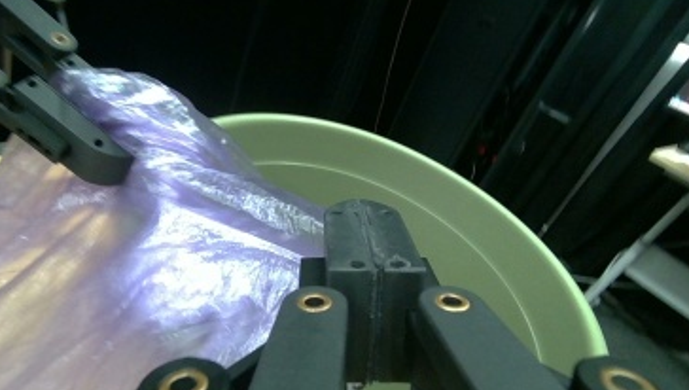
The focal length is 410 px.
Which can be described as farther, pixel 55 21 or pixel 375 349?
pixel 55 21

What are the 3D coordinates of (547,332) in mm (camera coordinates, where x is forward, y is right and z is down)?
(210, 102, 69)

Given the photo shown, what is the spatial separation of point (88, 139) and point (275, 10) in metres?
1.311

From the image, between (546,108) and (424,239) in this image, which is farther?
(546,108)

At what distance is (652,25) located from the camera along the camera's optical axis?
5.352 feet

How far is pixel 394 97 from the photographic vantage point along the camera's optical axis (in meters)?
1.611

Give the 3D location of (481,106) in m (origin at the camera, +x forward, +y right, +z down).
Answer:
(1.463, 0.475, -0.306)

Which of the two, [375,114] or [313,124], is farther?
[375,114]

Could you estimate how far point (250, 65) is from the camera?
1369 millimetres

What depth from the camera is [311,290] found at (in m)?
0.074

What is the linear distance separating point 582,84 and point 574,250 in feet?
2.462

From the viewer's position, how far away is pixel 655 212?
1659 millimetres

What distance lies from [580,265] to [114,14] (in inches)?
80.47

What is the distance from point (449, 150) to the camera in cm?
155.9

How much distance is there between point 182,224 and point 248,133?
0.352 feet

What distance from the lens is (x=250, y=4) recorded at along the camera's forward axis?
48.98 inches

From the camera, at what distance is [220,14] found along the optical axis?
121.5 centimetres
